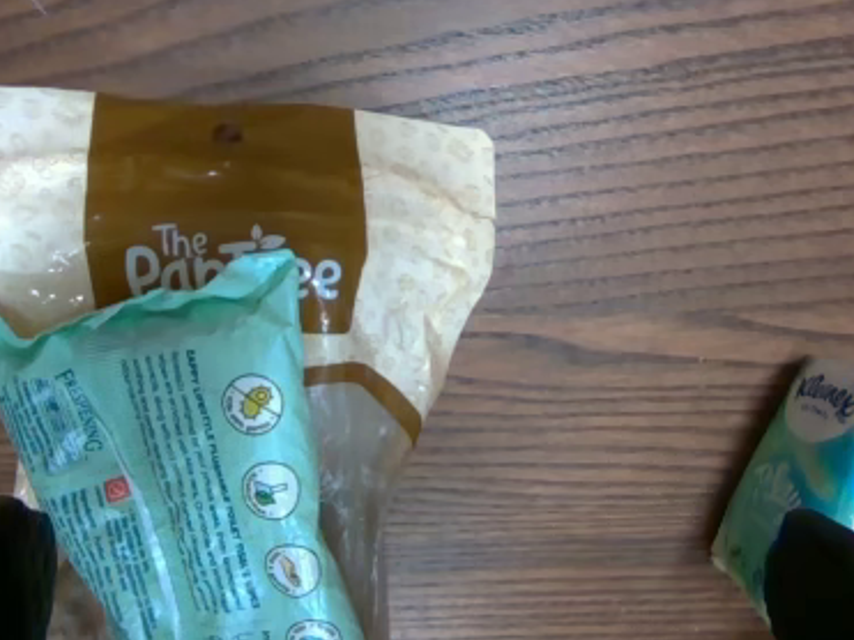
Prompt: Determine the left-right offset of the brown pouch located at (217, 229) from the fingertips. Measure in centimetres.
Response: 4.5 left

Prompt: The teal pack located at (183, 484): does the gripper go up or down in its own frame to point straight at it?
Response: down

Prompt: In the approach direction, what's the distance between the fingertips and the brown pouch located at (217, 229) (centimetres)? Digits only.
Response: 9.9

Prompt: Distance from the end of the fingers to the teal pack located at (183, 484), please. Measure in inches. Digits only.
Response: 3.2

